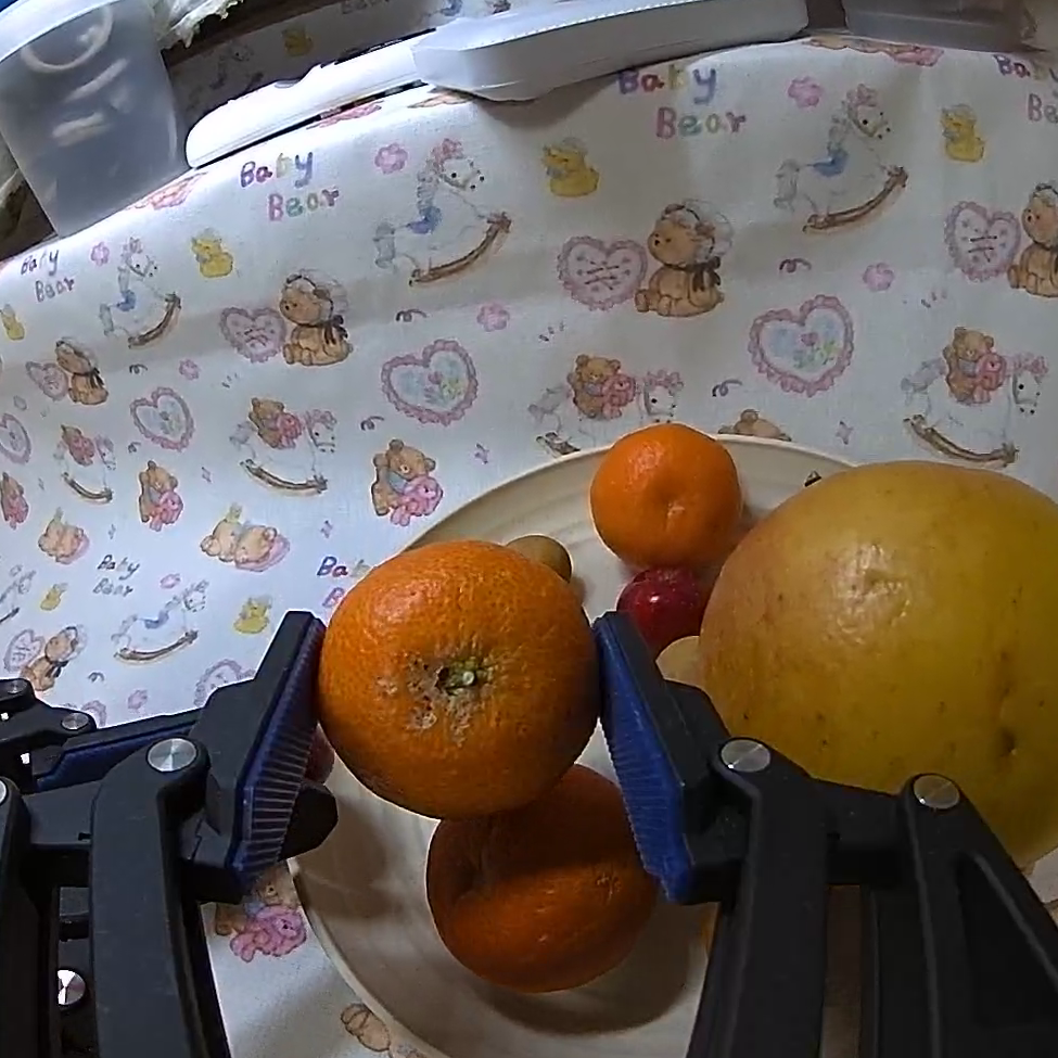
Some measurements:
Question: If this photo were printed as a transparency, would the plate @ x=366, y=934 appear on the left or right when viewed face-down?
A: right
B: left
Answer: A

Question: From the camera's view, does putting your hand on the right side of the small orange fruit @ x=457, y=679 and pushing move the small orange fruit @ x=457, y=679 toward the big yellow fruit @ x=915, y=615?
A: no
B: yes
Answer: A

Question: Turning the picture a quarter turn counterclockwise, is the big yellow fruit @ x=915, y=615 then above or below the small orange fruit @ x=457, y=679?
A: above
B: below
Answer: A

Question: Which way should the frosted plastic cup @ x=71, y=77 slide to reach the farther side edge of the photo, left or right?
A: left
B: right
Answer: B

Question: Pushing the frosted plastic cup rightward: does that bring it nearer the image centre?
A: no
B: yes
Answer: B

